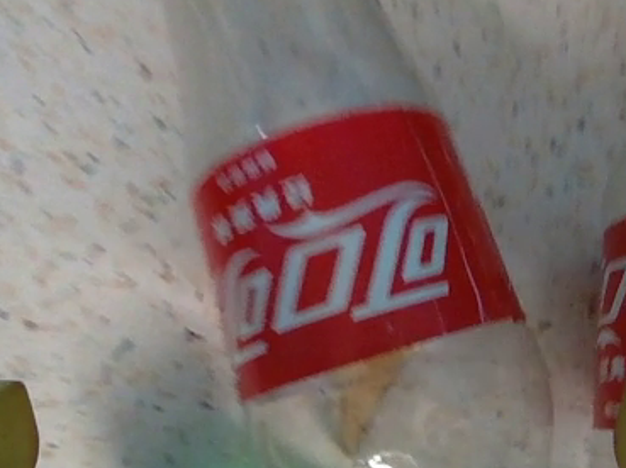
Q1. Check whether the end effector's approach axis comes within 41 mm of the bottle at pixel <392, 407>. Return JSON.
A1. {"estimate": false}

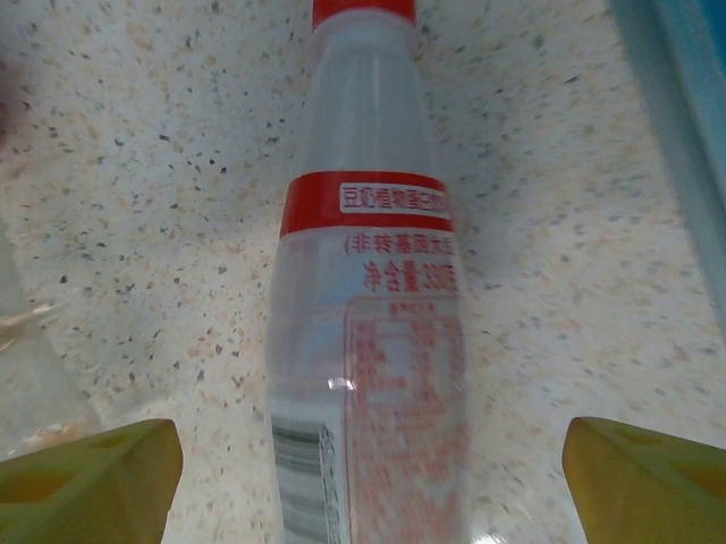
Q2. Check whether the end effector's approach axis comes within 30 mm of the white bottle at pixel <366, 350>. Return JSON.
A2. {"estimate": true}

